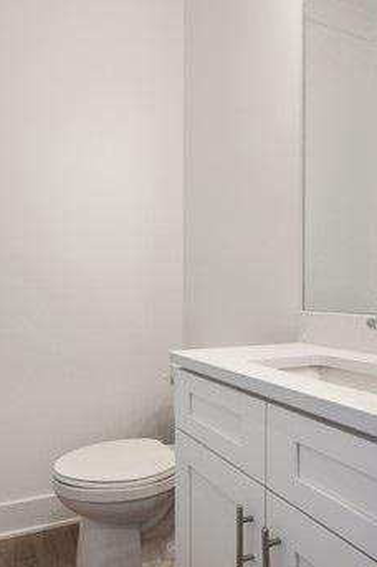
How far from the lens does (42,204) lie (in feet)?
6.06

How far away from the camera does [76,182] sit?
1.93 m

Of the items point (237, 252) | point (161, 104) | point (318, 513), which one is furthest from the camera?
point (161, 104)

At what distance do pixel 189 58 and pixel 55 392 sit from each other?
1.64 m

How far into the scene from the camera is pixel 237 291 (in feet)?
5.87

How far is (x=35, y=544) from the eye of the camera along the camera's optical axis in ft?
5.52

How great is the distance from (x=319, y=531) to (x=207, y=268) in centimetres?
137

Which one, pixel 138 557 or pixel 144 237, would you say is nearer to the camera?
pixel 138 557

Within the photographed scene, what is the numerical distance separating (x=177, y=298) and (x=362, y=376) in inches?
44.8

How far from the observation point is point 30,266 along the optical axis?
5.96 ft

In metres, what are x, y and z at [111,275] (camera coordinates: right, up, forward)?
(-0.35, 0.03, 1.99)

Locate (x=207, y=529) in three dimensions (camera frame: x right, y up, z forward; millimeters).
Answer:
(41, -567, 1009)

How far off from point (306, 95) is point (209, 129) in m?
0.58

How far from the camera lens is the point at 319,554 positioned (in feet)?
2.27

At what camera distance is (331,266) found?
1.41m

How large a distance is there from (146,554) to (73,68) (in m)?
1.96

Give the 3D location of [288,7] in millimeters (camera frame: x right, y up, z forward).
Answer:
(317, 897, 1571)

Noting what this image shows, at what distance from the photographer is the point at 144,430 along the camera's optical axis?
2.05 m

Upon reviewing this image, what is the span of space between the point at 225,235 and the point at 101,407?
93 cm

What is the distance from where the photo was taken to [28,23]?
1838mm

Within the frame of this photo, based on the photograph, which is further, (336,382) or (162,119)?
(162,119)

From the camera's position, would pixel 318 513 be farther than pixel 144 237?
No

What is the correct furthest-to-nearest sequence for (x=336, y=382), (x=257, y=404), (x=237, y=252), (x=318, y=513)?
(x=237, y=252)
(x=336, y=382)
(x=257, y=404)
(x=318, y=513)
